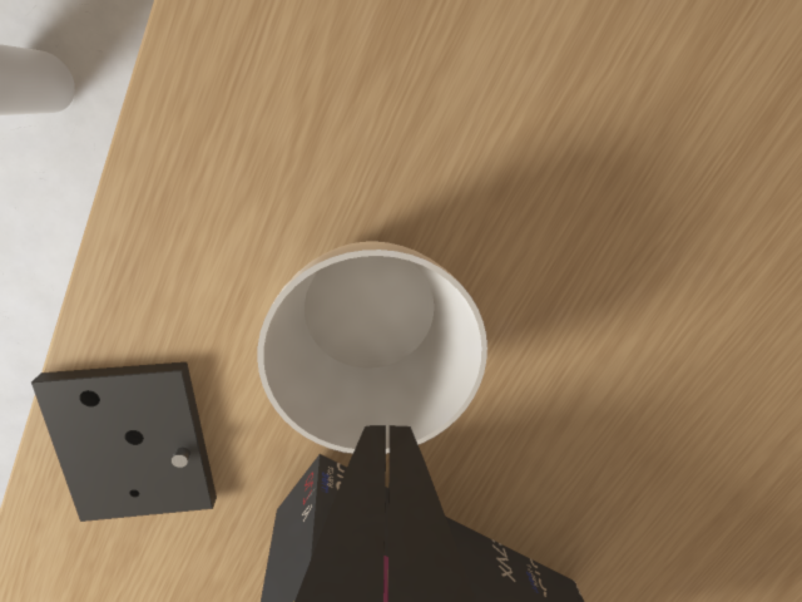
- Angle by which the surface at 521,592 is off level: 90 deg
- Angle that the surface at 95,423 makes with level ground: 0 deg
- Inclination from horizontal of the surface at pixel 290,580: 90 deg
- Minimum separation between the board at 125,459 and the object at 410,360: 66mm
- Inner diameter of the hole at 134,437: 11mm
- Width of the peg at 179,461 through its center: 9mm
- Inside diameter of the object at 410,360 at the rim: 102mm
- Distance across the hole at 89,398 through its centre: 11mm
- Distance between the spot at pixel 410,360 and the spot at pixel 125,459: 182mm
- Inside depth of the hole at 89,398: 10mm
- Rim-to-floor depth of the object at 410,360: 60mm
